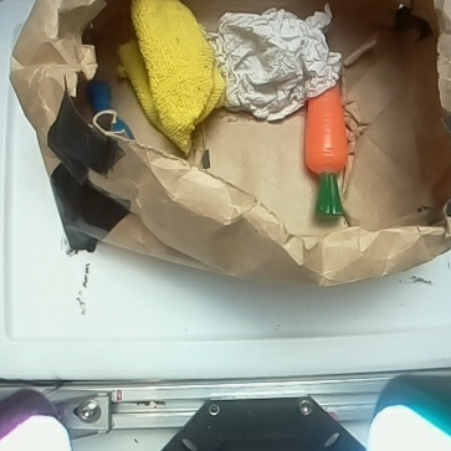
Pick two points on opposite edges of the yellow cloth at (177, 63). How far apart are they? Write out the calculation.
Real span ~ 6.1 cm
Opposite edges: (134, 92), (209, 43)
Span in pixels = sqrt((209 - 134)**2 + (92 - 43)**2) = 90 px
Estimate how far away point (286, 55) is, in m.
0.261
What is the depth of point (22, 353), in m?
0.279
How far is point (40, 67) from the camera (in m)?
0.203
